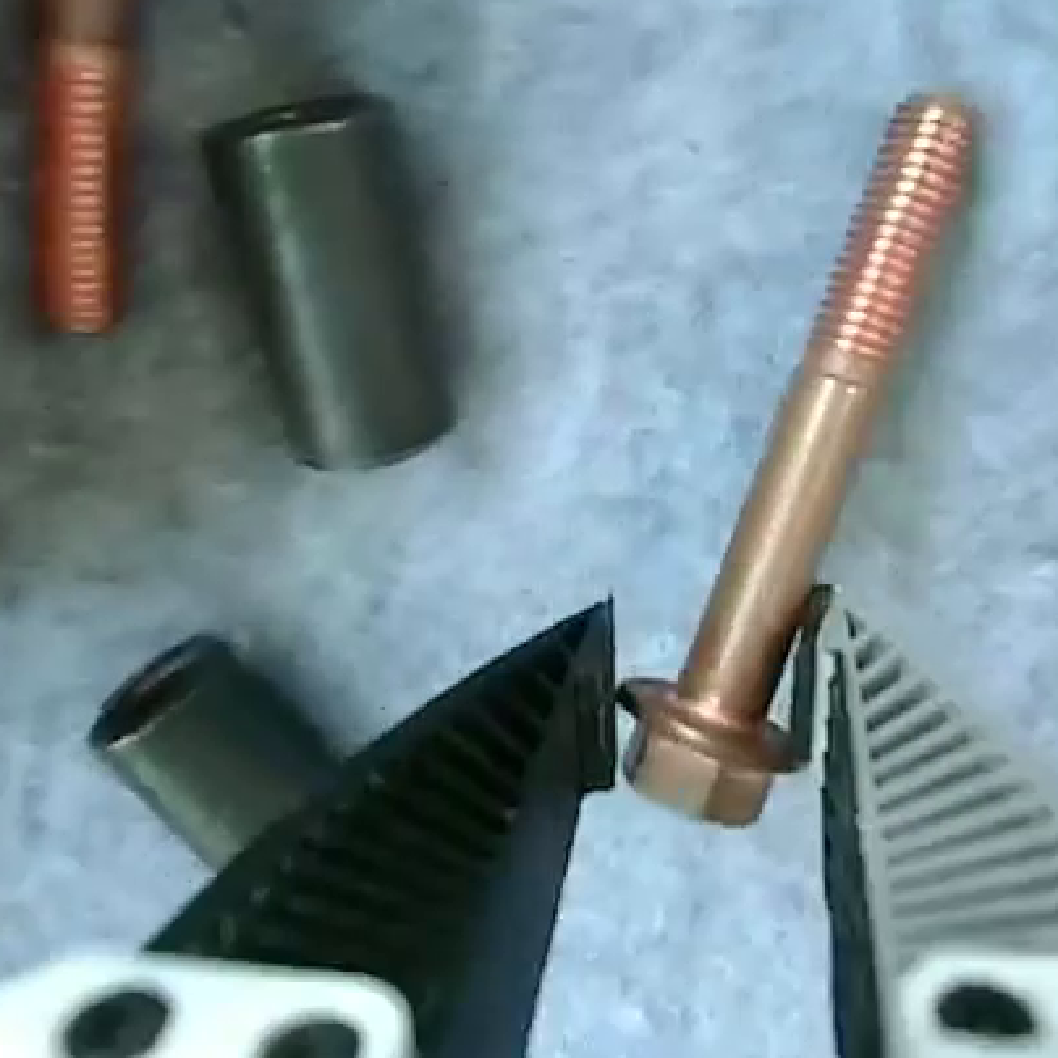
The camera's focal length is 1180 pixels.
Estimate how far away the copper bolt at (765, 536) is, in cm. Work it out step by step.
Real span ≈ 7.3 cm
Opposite edges: (682, 810), (894, 113)
Span in the image = √((894 - 682)² + (810 - 113)²) = 729 px
Distance from the camera = focal length · real span / span in the image = 1180 · 7.3 / 729 = 11.8 cm
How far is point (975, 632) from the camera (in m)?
0.148
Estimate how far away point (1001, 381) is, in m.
0.133
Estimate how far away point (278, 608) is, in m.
0.139
